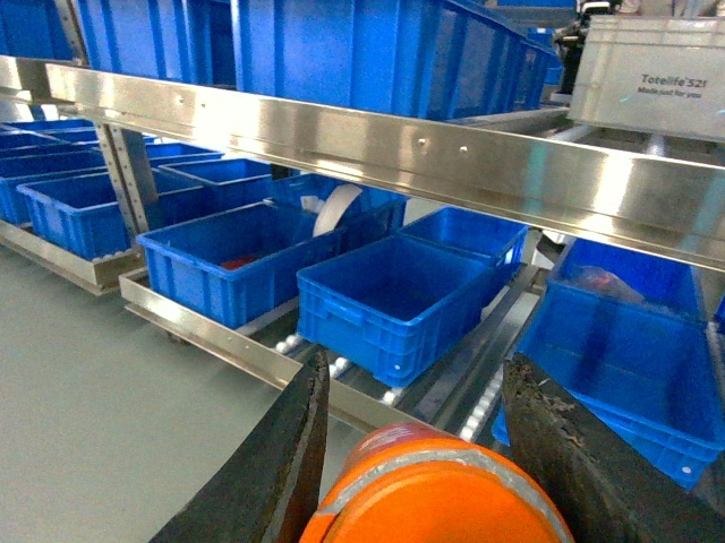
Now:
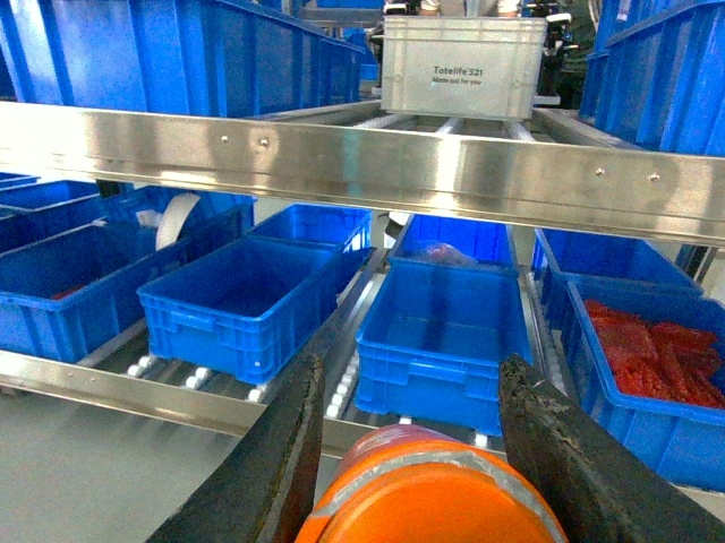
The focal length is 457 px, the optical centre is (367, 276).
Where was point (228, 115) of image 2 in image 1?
[425, 117]
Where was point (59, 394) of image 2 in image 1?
[217, 353]
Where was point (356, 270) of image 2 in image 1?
[503, 286]
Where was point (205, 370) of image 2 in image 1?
[345, 361]
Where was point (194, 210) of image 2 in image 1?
[353, 202]
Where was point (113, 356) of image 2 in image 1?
[266, 329]
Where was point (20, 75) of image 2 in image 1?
[244, 65]
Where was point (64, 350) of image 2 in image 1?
[228, 315]
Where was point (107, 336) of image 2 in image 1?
[263, 309]
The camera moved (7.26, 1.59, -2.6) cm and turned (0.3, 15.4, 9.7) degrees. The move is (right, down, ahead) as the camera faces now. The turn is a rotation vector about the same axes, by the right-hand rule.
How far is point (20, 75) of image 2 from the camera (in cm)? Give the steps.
Same point in image 1: (244, 65)
Lens distortion: small
Without the rotation = (244, 65) rotated by (-0.3, -15.4, -9.7) degrees = (59, 78)
Parallax in x = 59 - 20 = 39 px
Pixels from centre = 59 - 367 = -308 px
Depth = (focal length × move right - pixels from centre × move ahead) / parallax = (457 × 7.26 - (-308) × (-2.6)) / 39 = (3317.82 - 800.8) / 39 = 2517.02 / 39 = 64.5 cm
